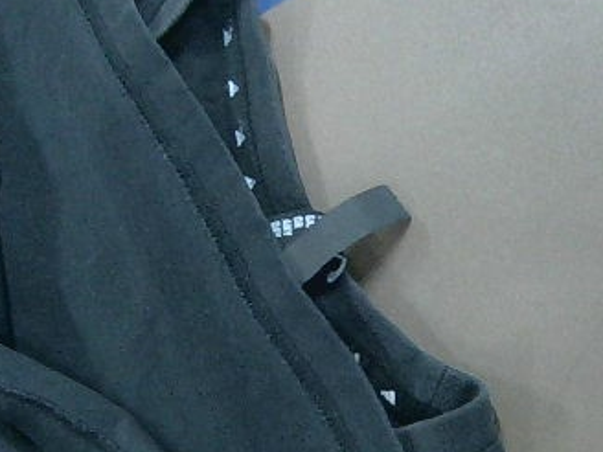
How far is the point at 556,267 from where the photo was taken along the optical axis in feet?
0.875

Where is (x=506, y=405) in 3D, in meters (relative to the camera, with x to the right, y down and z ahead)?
(0.065, 0.057, 0.264)

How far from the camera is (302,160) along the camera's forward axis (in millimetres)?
315

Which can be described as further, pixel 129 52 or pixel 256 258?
pixel 129 52

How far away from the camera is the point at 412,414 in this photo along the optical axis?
0.271 metres

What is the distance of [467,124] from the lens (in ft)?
0.952

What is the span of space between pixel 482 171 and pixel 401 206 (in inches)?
1.18

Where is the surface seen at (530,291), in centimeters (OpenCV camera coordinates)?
(7.3, 2.1, 26.9)

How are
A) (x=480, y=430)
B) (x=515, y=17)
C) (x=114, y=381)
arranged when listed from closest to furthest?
(x=480, y=430), (x=515, y=17), (x=114, y=381)

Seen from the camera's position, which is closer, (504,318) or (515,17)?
(504,318)

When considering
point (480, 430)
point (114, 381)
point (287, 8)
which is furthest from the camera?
point (287, 8)

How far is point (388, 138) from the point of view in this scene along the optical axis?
0.990 ft

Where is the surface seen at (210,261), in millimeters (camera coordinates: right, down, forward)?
(-33, 13, 308)

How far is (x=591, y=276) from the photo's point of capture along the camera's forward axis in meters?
0.262

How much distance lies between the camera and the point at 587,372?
0.256 meters

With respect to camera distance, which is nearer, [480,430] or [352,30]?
[480,430]

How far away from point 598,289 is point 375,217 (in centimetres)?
7.7

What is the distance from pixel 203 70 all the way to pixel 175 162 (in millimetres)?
40

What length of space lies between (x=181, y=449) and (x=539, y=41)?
0.188 metres

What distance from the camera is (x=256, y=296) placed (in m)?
0.294

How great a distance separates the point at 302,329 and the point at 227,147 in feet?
0.265

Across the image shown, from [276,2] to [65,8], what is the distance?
9.2 centimetres

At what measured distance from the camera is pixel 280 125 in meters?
0.315
